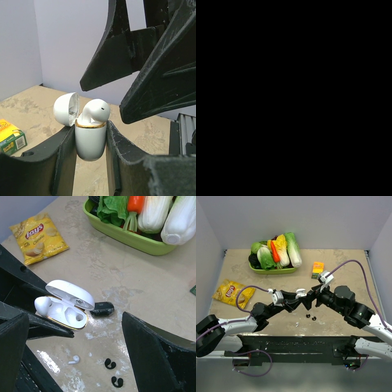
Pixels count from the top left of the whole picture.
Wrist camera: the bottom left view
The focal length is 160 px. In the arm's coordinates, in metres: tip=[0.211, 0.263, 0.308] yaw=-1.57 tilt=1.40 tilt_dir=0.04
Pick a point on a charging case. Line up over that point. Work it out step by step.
Charging case: at (65, 314)
Going straight down, the gripper lands at: (77, 321)
Error right in the image ≈ -0.012 m
Error up in the image ≈ 0.006 m
Image right, in the arm's axes = (cos(yaw), sin(yaw)) = (cos(-1.57), sin(-1.57)) = (0.001, -1.000)
Image up, in the arm's axes = (-sin(yaw), cos(yaw)) = (1.000, 0.001)
Move = error right × image right + error up × image up = -0.012 × (0.001, -1.000) + 0.006 × (1.000, 0.001) = (0.006, 0.012) m
New position = tip + move = (0.211, 0.263) + (0.006, 0.012) = (0.217, 0.275) m
Length of the move = √(0.006² + 0.012²) = 0.013 m
Lined up already (within 0.02 m)? 0.013 < 0.02, so yes
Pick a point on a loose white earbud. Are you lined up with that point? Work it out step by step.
Loose white earbud: at (75, 361)
Going straight down, the gripper lands at: (77, 321)
Error right in the image ≈ -0.063 m
Error up in the image ≈ -0.001 m
Image right, in the arm's axes = (cos(yaw), sin(yaw)) = (cos(-1.57), sin(-1.57)) = (0.001, -1.000)
Image up, in the arm's axes = (-sin(yaw), cos(yaw)) = (1.000, 0.001)
Move = error right × image right + error up × image up = -0.063 × (0.001, -1.000) + (-0.001) × (1.000, 0.001) = (-0.001, 0.063) m
New position = tip + move = (0.211, 0.263) + (-0.001, 0.063) = (0.210, 0.326) m
Length of the move = √((-0.001)² + 0.063²) = 0.063 m
Lined up (within 0.02 m)? 0.063 ≥ 0.02, so no
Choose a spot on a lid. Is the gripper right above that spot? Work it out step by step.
Lid: at (69, 290)
Going straight down, the gripper lands at: (77, 321)
Error right in the image ≈ -0.004 m
Error up in the image ≈ 0.022 m
Image right, in the arm's axes = (cos(yaw), sin(yaw)) = (cos(-1.57), sin(-1.57)) = (0.001, -1.000)
Image up, in the arm's axes = (-sin(yaw), cos(yaw)) = (1.000, 0.001)
Move = error right × image right + error up × image up = -0.004 × (0.001, -1.000) + 0.022 × (1.000, 0.001) = (0.022, 0.004) m
New position = tip + move = (0.211, 0.263) + (0.022, 0.004) = (0.233, 0.267) m
Length of the move = √(0.022² + 0.004²) = 0.022 m
Lined up (within 0.02 m)? 0.022 ≥ 0.02, so no
